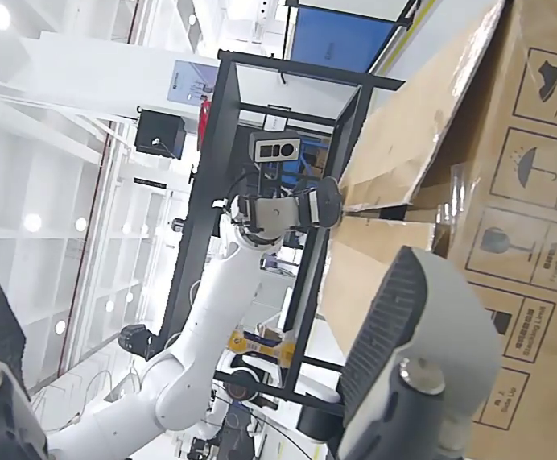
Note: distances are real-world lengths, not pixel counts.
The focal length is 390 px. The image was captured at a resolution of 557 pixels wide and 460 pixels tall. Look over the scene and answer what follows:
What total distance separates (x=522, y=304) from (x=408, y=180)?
0.088 m

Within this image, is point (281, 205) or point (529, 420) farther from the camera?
point (281, 205)

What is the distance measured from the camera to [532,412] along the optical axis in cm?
21.7

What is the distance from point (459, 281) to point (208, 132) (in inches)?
35.64

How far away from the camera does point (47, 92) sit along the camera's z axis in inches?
134.55

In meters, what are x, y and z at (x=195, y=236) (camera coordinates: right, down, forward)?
(-0.218, 0.028, 0.993)

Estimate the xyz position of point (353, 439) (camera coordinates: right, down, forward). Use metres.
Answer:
(0.014, 0.041, 0.077)

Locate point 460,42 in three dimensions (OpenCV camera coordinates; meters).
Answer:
(0.104, -0.106, 0.239)

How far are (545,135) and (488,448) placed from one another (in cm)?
16.0

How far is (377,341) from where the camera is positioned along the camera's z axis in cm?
9.0

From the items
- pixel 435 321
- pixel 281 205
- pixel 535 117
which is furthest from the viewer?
pixel 281 205

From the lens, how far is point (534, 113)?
204 millimetres

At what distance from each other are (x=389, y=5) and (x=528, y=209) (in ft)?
12.248

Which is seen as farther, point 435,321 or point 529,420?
point 529,420

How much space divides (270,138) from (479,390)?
1.718 feet

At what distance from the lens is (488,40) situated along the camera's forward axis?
0.204m

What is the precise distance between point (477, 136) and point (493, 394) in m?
0.131

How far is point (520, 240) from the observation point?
0.689ft

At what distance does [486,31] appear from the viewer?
0.208 metres

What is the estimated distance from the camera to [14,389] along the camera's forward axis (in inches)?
2.74

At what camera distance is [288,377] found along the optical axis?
93.3 centimetres

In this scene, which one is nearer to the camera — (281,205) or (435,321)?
(435,321)

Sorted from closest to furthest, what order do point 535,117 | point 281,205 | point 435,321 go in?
1. point 435,321
2. point 535,117
3. point 281,205
